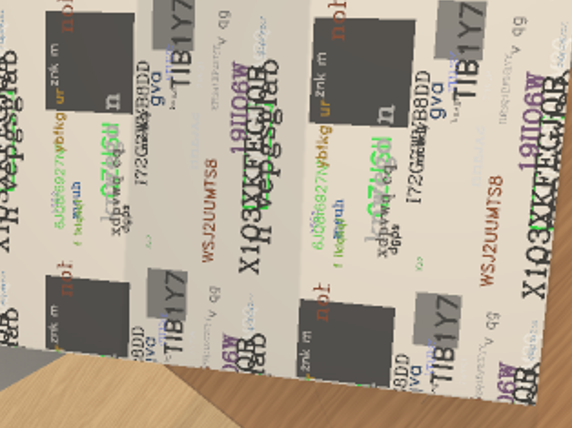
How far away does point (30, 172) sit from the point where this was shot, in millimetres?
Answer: 299mm
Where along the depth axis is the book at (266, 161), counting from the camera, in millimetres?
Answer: 283mm
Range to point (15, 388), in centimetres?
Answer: 124.6cm
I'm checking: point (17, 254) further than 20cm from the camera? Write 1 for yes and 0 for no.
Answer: 1
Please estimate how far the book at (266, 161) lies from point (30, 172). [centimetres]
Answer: 8.7cm
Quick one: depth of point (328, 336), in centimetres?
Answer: 28.8cm
